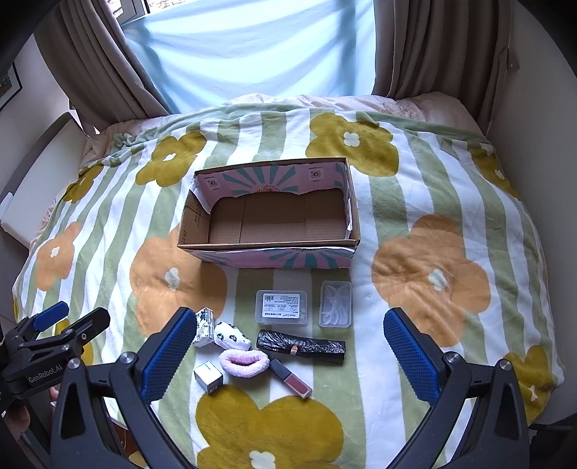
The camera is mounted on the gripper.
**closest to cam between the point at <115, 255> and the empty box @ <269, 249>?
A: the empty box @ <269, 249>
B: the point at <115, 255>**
A

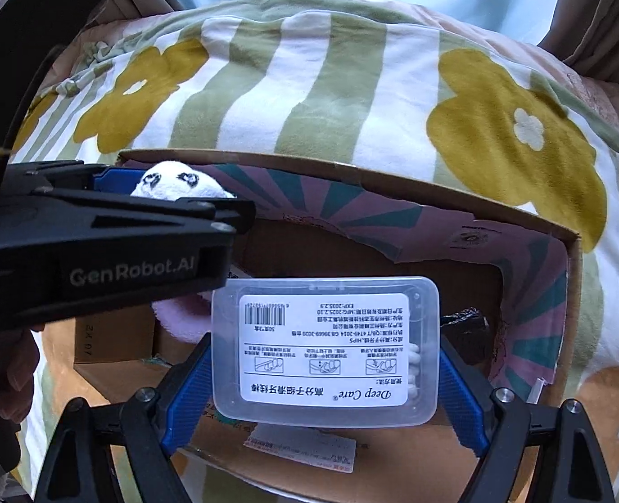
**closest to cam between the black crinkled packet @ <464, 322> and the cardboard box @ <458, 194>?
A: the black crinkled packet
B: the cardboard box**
B

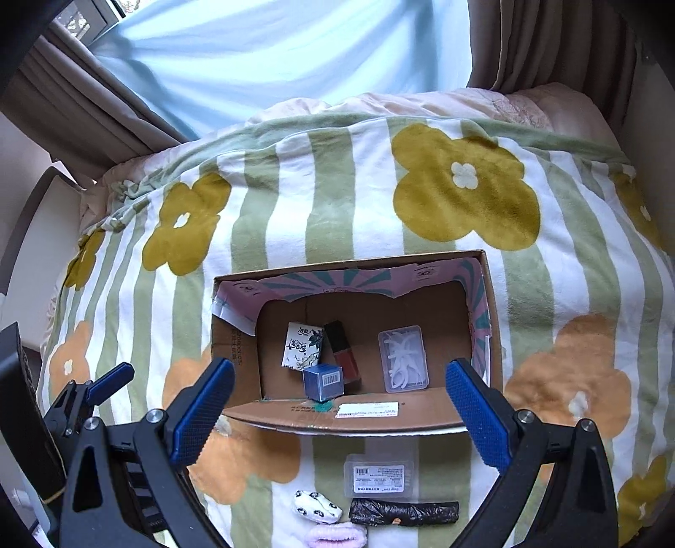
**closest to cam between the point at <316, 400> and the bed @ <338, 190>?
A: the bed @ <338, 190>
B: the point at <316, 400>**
B

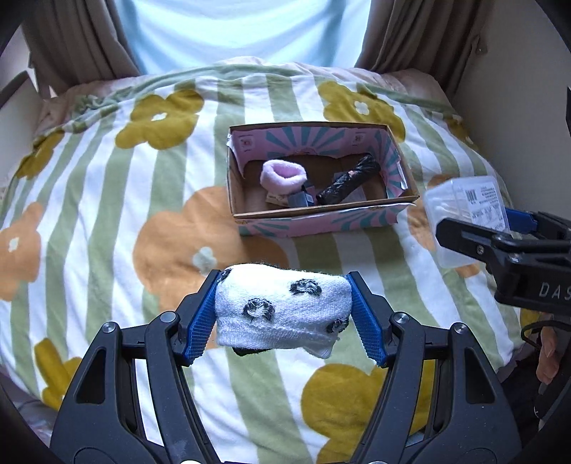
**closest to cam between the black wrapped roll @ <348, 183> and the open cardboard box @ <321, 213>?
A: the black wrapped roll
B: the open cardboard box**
B

